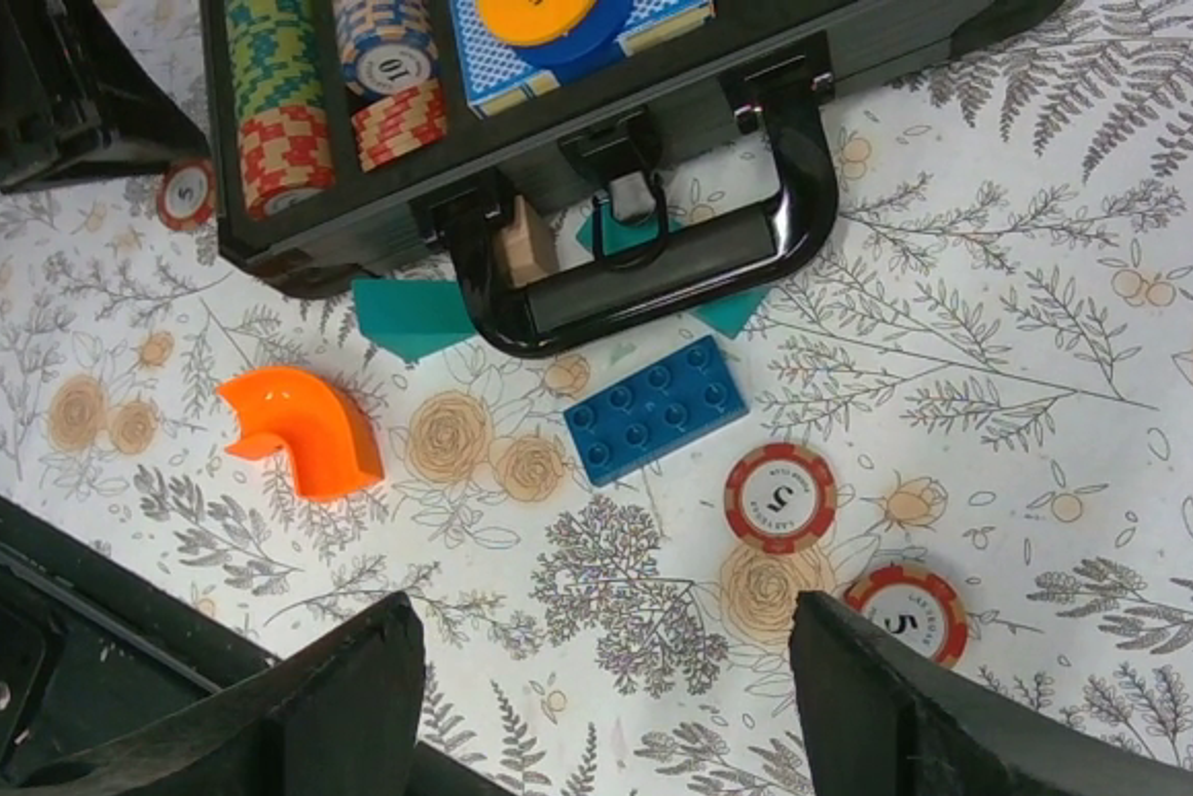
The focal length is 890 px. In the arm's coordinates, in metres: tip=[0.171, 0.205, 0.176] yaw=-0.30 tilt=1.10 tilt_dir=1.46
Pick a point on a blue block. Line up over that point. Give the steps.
Blue block: at (671, 402)
Going straight down, the gripper lands at: (787, 646)
Error right in the picture: about -0.036 m
Error up in the picture: about 0.089 m
Picture right, in the arm's axes = (cos(yaw), sin(yaw)) = (cos(-0.30), sin(-0.30)) = (0.955, -0.296)
Picture up, in the arm's axes = (-sin(yaw), cos(yaw)) = (0.296, 0.955)
Move = error right * picture right + error up * picture up = -0.036 * (0.955, -0.296) + 0.089 * (0.296, 0.955) = (-0.008, 0.096) m
Goal = tip + move = (0.171, 0.205) + (-0.008, 0.096) = (0.163, 0.301) m
Length of the move = sqrt((-0.008)^2 + 0.096^2) = 0.096 m
Lined up before the move (within 0.02 m)? 0.096 >= 0.02, so no
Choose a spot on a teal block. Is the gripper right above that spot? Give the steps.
Teal block: at (412, 313)
Going straight down, the gripper lands at: (787, 646)
Error right in the picture: about -0.140 m
Error up in the picture: about 0.135 m
Picture right, in the arm's axes = (cos(yaw), sin(yaw)) = (cos(-0.30), sin(-0.30)) = (0.955, -0.296)
Picture up, in the arm's axes = (-sin(yaw), cos(yaw)) = (0.296, 0.955)
Move = error right * picture right + error up * picture up = -0.140 * (0.955, -0.296) + 0.135 * (0.296, 0.955) = (-0.094, 0.170) m
Goal = tip + move = (0.171, 0.205) + (-0.094, 0.170) = (0.077, 0.375) m
Length of the move = sqrt((-0.094)^2 + 0.170^2) = 0.194 m
Lined up (within 0.02 m)? 0.194 >= 0.02, so no
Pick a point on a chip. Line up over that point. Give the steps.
Chip: at (780, 488)
Going straight down, the gripper lands at: (787, 646)
Error right in the picture: about 0.001 m
Error up in the picture: about 0.056 m
Picture right, in the arm's axes = (cos(yaw), sin(yaw)) = (cos(-0.30), sin(-0.30)) = (0.955, -0.296)
Picture up, in the arm's axes = (-sin(yaw), cos(yaw)) = (0.296, 0.955)
Move = error right * picture right + error up * picture up = 0.001 * (0.955, -0.296) + 0.056 * (0.296, 0.955) = (0.018, 0.053) m
Goal = tip + move = (0.171, 0.205) + (0.018, 0.053) = (0.189, 0.258) m
Length of the move = sqrt(0.018^2 + 0.053^2) = 0.056 m
Lined up before the move (within 0.02 m)? 0.056 >= 0.02, so no
